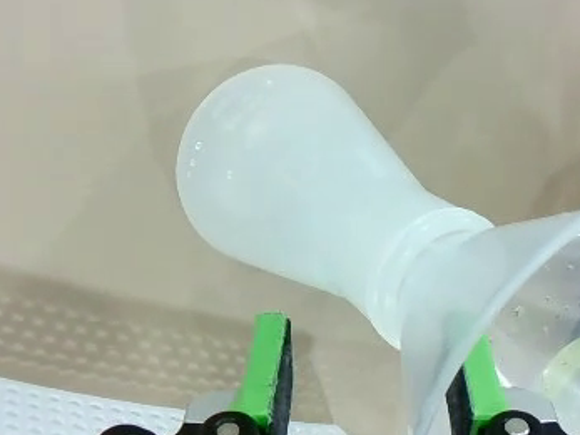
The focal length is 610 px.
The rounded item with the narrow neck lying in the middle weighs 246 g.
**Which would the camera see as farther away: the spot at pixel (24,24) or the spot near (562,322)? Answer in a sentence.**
Between the spot at pixel (24,24) and the spot near (562,322), the object deeper in the scene is the spot at pixel (24,24).

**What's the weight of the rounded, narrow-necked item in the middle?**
246 g

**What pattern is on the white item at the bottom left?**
It has rows of small dots or holes across it.

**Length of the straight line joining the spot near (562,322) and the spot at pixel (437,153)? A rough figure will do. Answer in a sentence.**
The real-world distance between the spot near (562,322) and the spot at pixel (437,153) is approximately 21 cm.

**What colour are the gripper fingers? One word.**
Green

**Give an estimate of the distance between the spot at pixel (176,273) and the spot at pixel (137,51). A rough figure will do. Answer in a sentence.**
The distance of the spot at pixel (176,273) from the spot at pixel (137,51) is about 12 cm.

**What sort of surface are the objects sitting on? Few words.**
A plain beige surface

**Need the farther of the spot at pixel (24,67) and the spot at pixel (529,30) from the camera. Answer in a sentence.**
Of the pair the spot at pixel (24,67) and the spot at pixel (529,30), the one farther out is the spot at pixel (529,30).

